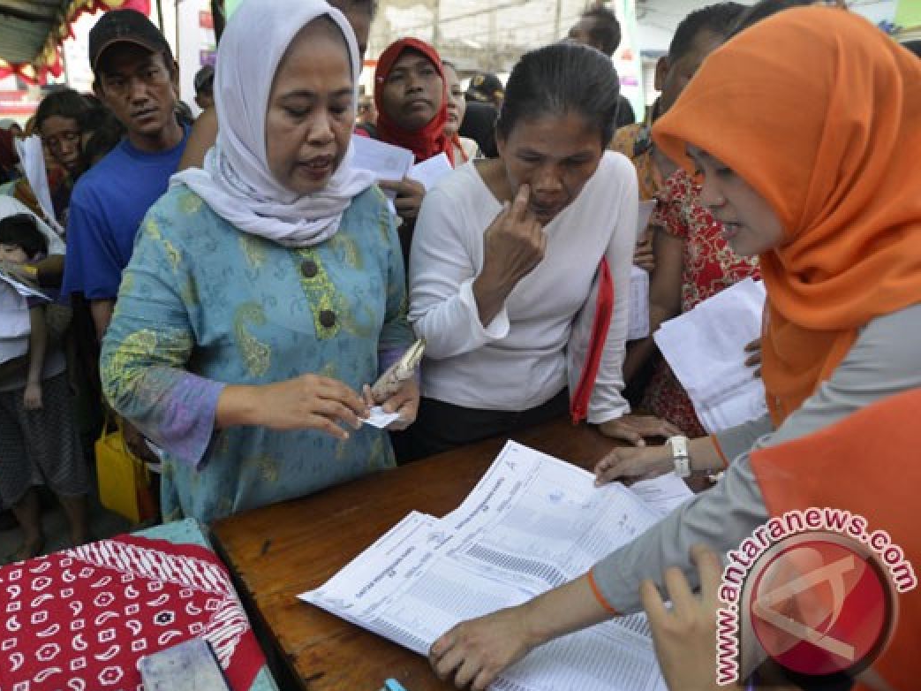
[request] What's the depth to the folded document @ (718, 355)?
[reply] roughly 150 cm
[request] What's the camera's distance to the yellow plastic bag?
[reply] roughly 231 cm
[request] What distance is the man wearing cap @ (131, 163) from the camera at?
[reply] roughly 200 cm
